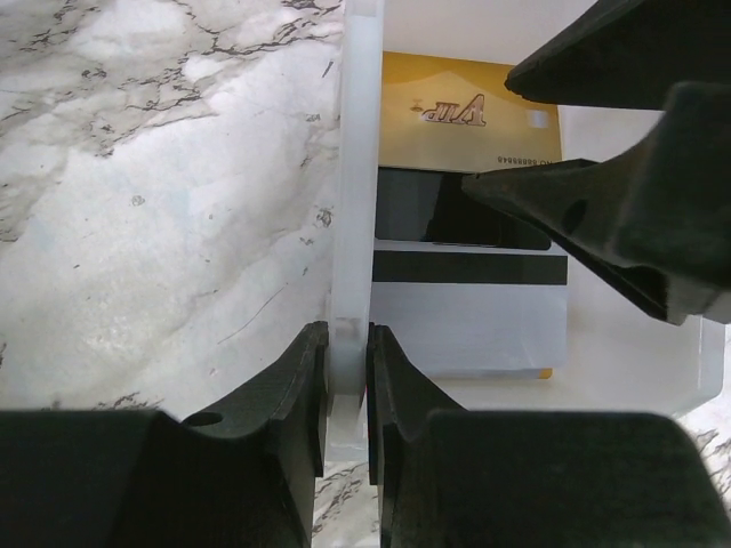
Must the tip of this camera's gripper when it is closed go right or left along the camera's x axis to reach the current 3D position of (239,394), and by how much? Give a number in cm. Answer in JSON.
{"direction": "left", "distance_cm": 1.8}

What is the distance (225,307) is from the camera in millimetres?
186

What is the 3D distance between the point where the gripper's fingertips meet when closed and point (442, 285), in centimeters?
6.0

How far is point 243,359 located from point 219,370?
11 millimetres

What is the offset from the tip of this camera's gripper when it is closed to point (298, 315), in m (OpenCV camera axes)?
(-0.024, -0.003, 0.046)

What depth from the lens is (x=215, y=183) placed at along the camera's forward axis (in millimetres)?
184

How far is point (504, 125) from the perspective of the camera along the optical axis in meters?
0.194

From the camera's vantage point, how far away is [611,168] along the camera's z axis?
0.274 ft

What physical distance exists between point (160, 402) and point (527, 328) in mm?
160

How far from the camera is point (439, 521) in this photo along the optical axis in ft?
0.103

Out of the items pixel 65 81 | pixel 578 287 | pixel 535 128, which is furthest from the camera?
pixel 578 287

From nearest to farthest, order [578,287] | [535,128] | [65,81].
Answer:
1. [65,81]
2. [535,128]
3. [578,287]

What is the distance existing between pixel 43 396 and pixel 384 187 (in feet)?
0.510

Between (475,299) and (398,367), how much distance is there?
4.05 inches

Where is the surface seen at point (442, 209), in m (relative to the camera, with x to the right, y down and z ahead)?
(0.031, -0.030, 0.190)

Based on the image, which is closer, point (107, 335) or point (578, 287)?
point (107, 335)

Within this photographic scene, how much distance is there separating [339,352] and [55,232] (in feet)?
0.413

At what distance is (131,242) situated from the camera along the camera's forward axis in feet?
0.576

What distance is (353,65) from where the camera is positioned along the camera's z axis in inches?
4.84

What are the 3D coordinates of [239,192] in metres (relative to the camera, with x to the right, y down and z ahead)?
(-0.054, -0.036, 0.187)

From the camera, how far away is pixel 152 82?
0.579ft

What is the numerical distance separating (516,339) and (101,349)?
0.571ft

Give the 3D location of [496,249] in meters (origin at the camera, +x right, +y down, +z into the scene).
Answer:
(0.055, -0.013, 0.195)

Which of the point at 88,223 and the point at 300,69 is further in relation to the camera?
the point at 300,69

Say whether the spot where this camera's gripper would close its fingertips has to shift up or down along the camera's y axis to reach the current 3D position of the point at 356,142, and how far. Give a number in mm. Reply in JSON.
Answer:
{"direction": "up", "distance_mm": 57}

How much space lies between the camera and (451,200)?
0.191m
